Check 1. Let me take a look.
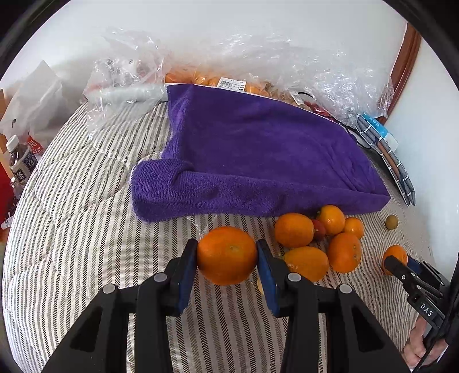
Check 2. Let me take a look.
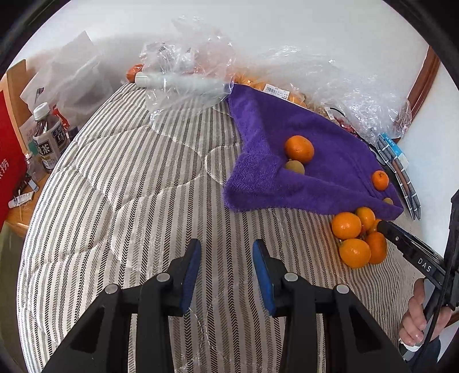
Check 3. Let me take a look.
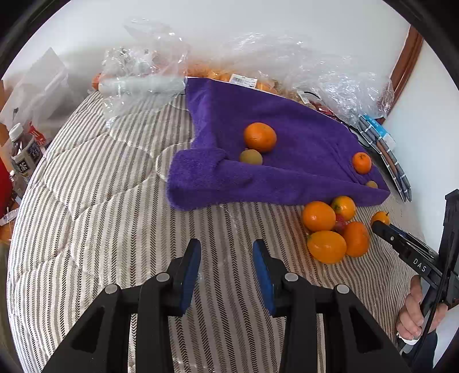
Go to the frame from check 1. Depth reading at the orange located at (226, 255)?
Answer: 9.9 cm.
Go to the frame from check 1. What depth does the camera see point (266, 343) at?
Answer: 9.7 cm.
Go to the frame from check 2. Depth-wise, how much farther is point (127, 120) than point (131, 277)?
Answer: 9.0 cm.
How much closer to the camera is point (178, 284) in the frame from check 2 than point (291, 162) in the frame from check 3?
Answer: 14.9 cm.
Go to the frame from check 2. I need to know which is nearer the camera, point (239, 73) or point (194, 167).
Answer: Point (194, 167).
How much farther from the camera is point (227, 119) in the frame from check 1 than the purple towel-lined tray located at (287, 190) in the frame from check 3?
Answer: 8.3 cm.
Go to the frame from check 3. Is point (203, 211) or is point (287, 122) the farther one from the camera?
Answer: Point (287, 122).
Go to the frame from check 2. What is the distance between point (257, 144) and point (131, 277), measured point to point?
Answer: 15.7 cm.
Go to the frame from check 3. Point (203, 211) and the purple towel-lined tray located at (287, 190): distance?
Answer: 8.2 cm.
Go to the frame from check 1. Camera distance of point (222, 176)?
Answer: 13.6 cm.
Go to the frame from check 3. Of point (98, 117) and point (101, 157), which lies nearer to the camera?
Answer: Point (101, 157).
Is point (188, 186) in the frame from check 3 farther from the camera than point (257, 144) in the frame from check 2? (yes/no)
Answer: No.
